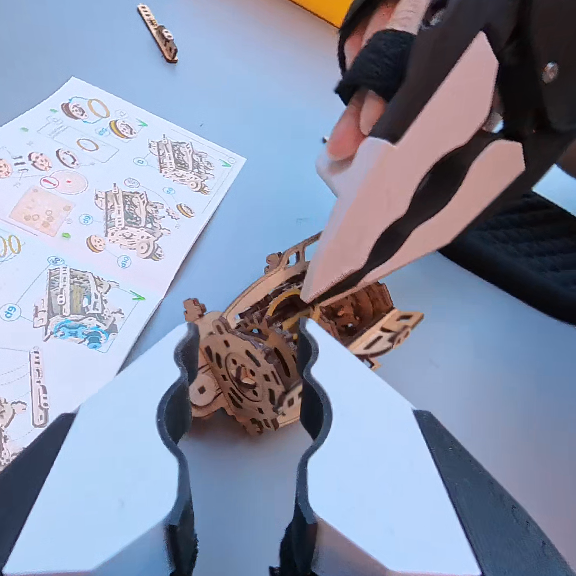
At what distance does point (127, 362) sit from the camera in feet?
0.702

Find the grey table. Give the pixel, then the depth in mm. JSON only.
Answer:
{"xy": [17, 20], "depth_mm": 359}

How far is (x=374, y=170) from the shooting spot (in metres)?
0.162

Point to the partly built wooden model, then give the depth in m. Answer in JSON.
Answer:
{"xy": [248, 373], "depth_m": 0.172}

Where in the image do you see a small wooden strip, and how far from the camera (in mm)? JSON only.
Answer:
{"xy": [159, 33], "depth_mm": 403}

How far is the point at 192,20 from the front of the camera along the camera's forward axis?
452 millimetres

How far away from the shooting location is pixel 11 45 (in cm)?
33.9

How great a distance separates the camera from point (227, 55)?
0.434 m

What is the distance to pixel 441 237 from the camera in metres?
0.192

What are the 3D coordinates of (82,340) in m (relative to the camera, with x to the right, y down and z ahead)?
(-0.106, 0.029, 0.207)

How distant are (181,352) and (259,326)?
0.230 feet

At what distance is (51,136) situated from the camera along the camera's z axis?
0.955 feet

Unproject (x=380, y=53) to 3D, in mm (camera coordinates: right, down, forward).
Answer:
(31, -79, 175)

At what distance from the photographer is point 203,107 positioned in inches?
14.72
